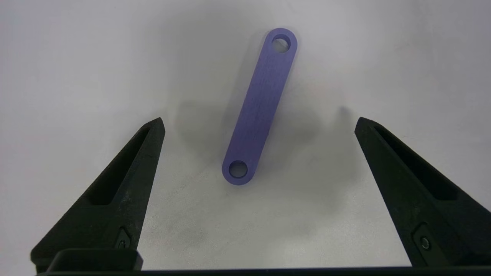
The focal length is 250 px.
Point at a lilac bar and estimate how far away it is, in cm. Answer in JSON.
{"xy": [261, 107], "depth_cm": 13.6}
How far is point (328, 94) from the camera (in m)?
0.143
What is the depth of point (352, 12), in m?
0.144
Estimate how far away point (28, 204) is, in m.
0.138
